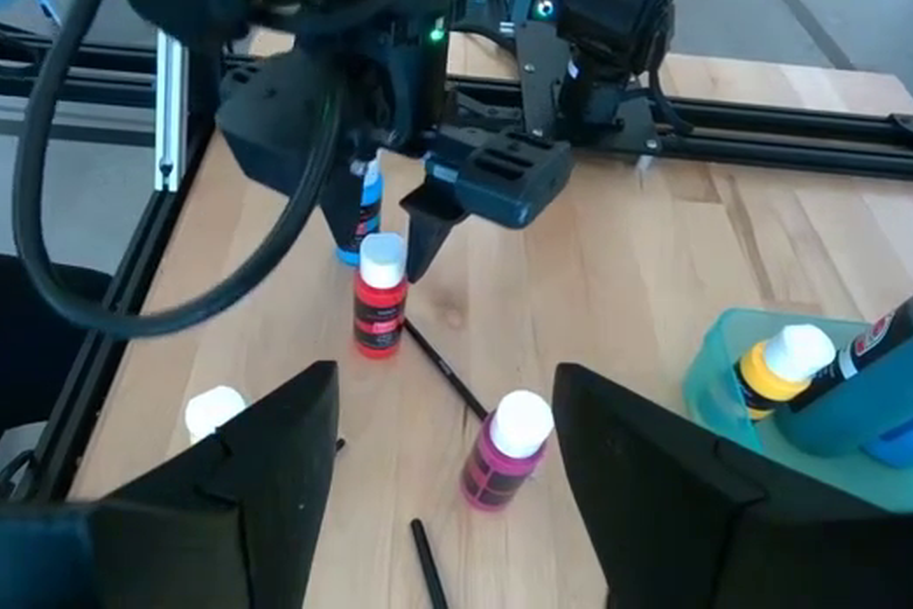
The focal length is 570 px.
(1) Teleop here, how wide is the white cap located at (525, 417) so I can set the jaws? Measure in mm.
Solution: 25
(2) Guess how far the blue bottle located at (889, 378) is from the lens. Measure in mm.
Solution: 308
